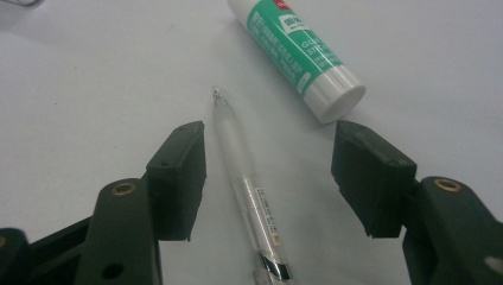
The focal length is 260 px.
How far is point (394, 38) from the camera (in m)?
0.15
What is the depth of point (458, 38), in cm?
15.1
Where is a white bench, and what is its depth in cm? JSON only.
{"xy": [89, 89], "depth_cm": 14.8}
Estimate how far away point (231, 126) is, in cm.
13.2
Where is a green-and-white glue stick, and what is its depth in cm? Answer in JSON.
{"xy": [297, 50], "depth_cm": 12.1}
